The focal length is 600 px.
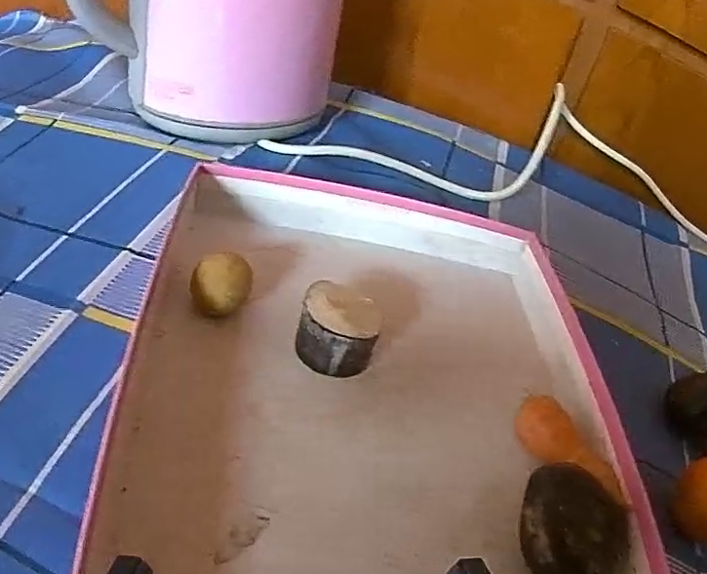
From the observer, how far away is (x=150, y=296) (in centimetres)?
21.2

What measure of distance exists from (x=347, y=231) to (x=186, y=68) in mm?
155

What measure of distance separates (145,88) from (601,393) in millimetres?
329

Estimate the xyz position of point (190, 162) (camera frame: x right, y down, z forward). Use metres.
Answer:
(-0.098, -0.080, 0.358)

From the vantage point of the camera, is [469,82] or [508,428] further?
[469,82]

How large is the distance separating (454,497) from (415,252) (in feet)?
0.498

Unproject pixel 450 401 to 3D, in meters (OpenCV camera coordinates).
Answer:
(0.040, 0.047, 0.244)

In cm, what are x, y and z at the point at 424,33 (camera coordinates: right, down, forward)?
(6.7, -23.0, 50.4)

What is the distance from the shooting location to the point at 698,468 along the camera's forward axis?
225 mm

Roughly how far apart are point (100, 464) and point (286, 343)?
0.110 m

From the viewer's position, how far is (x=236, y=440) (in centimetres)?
20.2

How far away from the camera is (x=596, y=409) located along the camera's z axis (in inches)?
9.15

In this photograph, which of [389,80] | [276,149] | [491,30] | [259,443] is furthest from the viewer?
[389,80]

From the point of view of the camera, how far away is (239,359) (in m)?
0.233

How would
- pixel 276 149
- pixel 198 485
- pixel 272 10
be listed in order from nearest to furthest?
pixel 198 485 → pixel 272 10 → pixel 276 149

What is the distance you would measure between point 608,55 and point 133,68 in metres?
0.385

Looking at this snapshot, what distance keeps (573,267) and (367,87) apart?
27.0 centimetres

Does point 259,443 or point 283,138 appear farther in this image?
point 283,138

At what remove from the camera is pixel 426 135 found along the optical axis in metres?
0.471

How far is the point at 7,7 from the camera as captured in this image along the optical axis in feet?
1.886

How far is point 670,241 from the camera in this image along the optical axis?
0.458 metres

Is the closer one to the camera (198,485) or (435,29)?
(198,485)

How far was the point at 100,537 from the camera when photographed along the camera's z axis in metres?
0.144
